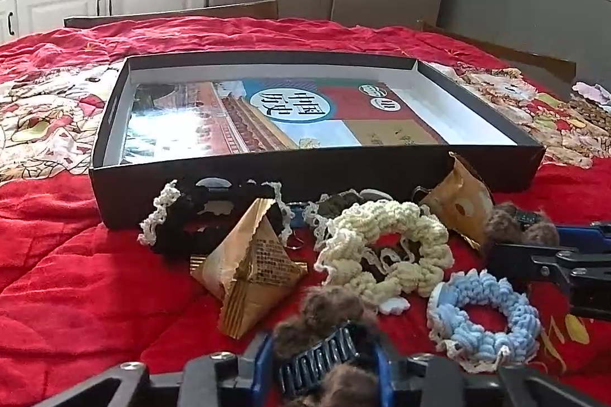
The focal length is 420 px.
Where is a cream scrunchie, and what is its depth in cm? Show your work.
Location: (381, 254)
Opposite edges: (327, 226), (443, 274)
Span in the image = sqrt((443 - 327)^2 + (274 - 226)^2) = 126 px
True span ≈ 6.3 cm
Distance from the camera = focal length * true span / span in the image = 420 * 6.3 / 126 = 21.0 cm
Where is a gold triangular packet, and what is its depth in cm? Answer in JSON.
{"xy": [250, 268], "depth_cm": 17.1}
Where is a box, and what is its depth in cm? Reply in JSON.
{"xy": [314, 173], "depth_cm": 23.9}
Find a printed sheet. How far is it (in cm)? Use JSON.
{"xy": [281, 118], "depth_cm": 33.8}
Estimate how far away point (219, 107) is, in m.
0.34
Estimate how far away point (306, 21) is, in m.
0.66
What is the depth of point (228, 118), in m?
0.33
